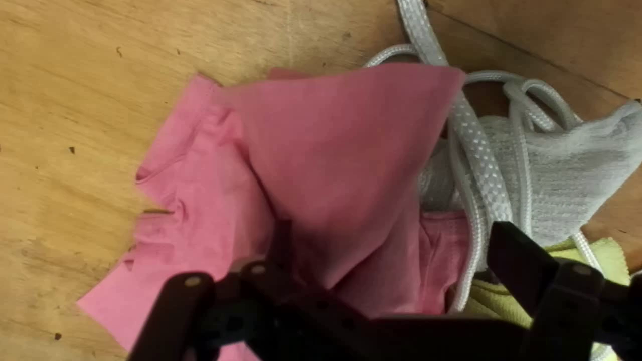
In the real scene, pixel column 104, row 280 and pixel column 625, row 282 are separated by 13.6 inches, point to point.
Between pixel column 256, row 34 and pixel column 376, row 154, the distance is 4.5 inches.
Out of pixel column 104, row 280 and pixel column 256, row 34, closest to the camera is pixel column 256, row 34.
